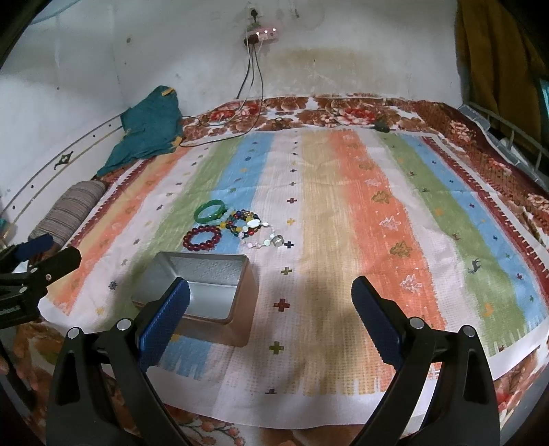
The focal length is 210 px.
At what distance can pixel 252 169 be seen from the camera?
1.838 feet

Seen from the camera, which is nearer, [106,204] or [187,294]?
[187,294]

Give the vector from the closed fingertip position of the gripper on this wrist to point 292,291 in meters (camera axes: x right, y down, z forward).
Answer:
(0.023, 0.054, 0.146)

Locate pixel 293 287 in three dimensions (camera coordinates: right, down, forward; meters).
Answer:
(0.027, 0.087, 0.280)

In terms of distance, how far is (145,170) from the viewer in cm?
70.3

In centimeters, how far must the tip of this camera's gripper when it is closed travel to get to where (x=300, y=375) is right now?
13.7

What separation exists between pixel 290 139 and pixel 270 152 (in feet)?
0.401

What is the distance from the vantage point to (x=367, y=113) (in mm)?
784

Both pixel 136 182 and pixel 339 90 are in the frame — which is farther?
pixel 339 90

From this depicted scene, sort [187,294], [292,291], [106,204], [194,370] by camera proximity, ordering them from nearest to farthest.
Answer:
[187,294]
[194,370]
[292,291]
[106,204]

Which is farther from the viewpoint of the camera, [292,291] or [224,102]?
[224,102]

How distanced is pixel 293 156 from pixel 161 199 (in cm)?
39.0

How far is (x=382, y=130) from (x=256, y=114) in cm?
59.5

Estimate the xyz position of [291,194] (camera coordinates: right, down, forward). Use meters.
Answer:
(0.036, -0.064, 0.444)

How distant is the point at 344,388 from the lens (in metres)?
0.164

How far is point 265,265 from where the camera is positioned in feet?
1.046

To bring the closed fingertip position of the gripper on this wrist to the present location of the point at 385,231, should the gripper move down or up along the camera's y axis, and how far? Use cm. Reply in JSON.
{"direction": "up", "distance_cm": 2.4}

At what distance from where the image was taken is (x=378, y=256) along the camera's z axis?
0.987ft

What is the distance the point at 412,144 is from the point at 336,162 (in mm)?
359

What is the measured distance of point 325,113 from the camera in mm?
833

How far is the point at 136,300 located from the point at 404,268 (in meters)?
0.375

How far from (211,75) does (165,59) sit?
33.6 cm

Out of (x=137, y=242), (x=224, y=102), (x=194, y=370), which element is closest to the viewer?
(x=194, y=370)

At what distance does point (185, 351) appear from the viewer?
214mm

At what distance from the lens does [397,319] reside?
0.229 feet

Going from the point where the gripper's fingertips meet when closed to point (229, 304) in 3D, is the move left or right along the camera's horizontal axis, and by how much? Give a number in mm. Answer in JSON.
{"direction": "left", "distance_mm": 61}

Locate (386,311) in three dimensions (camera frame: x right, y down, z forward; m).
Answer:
(0.048, 0.037, 0.076)
